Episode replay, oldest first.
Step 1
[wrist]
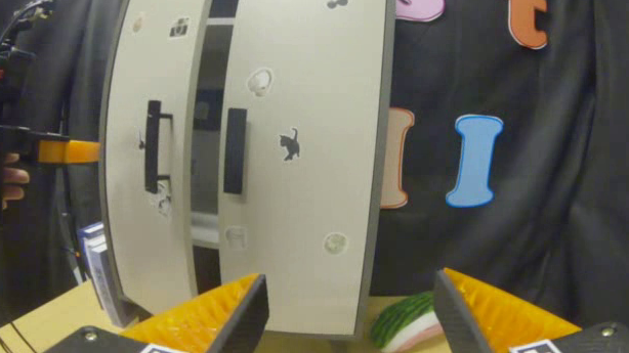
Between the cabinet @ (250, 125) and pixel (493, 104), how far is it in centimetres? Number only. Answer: 71.8
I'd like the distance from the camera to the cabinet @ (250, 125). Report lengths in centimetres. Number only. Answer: 48.8
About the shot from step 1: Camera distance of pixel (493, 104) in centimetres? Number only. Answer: 82.9
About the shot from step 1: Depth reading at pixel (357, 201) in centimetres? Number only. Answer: 49.8
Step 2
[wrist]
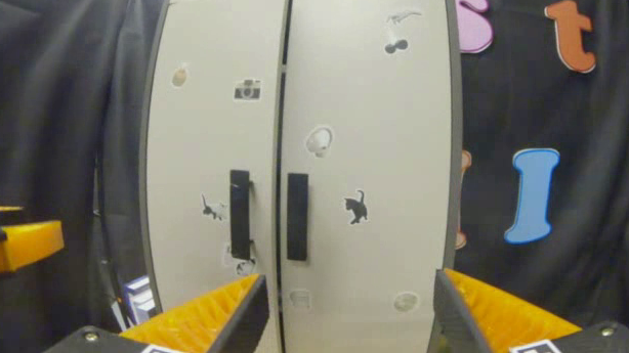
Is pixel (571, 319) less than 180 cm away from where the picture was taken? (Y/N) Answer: Y.
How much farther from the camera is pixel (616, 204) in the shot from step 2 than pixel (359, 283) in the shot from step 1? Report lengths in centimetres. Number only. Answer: 19.5
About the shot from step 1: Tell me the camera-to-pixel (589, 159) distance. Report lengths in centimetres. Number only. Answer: 82.1
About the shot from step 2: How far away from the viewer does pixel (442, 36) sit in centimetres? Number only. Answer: 39.4
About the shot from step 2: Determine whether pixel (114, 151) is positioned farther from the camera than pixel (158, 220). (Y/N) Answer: Y.
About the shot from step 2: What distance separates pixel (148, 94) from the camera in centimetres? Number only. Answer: 45.1
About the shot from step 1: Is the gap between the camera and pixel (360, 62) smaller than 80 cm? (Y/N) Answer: Y.
